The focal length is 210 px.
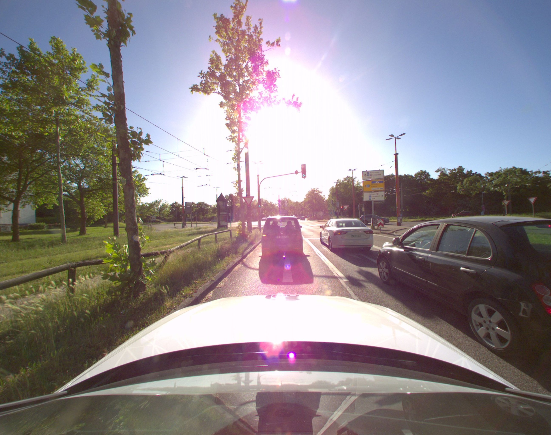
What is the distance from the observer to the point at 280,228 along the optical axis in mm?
10099

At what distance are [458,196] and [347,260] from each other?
7356cm

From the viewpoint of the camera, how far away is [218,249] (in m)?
7.68

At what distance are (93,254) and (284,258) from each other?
8.00 metres

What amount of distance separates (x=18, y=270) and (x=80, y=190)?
1099 inches

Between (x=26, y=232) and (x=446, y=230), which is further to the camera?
(x=26, y=232)

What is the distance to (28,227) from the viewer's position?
114 feet

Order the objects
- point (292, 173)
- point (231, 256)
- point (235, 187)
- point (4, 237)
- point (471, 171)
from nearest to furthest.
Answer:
point (231, 256) → point (235, 187) → point (292, 173) → point (4, 237) → point (471, 171)

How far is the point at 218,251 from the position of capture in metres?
7.54

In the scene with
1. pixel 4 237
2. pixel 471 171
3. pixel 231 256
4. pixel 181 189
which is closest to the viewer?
pixel 231 256

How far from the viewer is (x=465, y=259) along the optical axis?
8.85 feet

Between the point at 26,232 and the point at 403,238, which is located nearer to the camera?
the point at 403,238

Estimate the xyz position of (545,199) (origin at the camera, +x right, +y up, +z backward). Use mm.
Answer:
(65796, 4006, -50942)

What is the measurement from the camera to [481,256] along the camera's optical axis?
253cm

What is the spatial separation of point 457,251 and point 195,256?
6.04 m

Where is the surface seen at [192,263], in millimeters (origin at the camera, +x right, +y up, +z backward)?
(-2392, -1266, -5646)

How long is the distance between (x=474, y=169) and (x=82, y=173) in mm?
84941

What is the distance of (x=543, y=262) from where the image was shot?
2092 mm

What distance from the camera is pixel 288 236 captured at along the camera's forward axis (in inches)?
321

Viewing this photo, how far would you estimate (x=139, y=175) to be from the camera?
29.4 m

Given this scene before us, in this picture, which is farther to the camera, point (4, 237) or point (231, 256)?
point (4, 237)

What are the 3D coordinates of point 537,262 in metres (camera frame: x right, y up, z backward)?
(2.62, -0.46, -2.09)

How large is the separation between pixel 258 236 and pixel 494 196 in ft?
239
